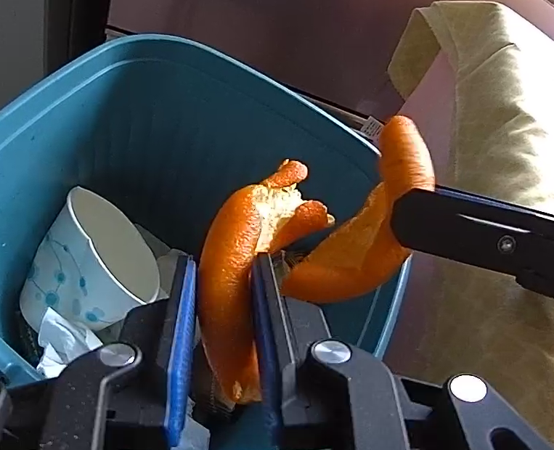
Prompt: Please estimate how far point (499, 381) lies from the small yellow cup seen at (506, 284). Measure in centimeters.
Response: I can't find the small yellow cup in this picture.

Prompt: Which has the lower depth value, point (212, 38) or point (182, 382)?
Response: Point (182, 382).

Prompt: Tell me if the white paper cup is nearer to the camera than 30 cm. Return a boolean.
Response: True

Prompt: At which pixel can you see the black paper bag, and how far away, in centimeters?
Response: I can't find the black paper bag in this picture.

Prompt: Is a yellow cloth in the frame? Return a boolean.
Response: True

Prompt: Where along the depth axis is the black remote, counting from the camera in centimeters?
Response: I can't answer that: there isn't a black remote in the photo.

